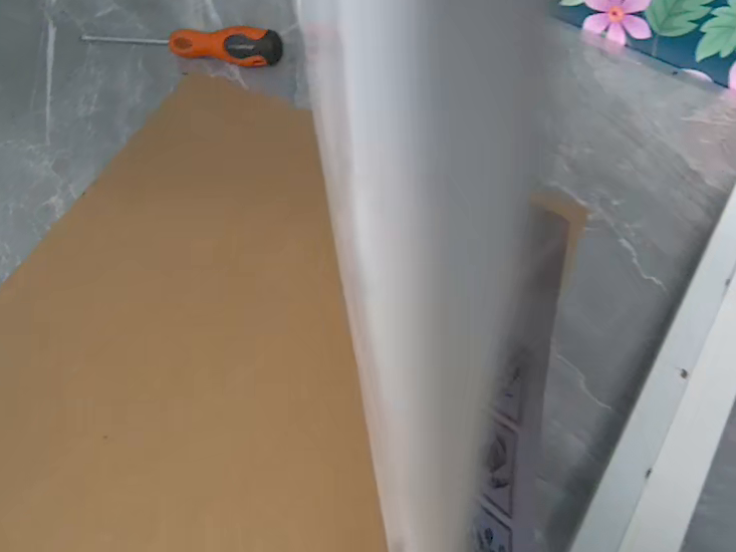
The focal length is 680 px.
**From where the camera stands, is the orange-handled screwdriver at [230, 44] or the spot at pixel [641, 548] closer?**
the spot at pixel [641, 548]

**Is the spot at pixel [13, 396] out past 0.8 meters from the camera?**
nope

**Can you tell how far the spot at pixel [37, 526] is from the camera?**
34.1 centimeters

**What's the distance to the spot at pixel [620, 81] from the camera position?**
51.4 centimeters

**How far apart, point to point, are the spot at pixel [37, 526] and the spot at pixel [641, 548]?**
29.6 centimeters

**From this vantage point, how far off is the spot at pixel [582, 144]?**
48.1 centimeters

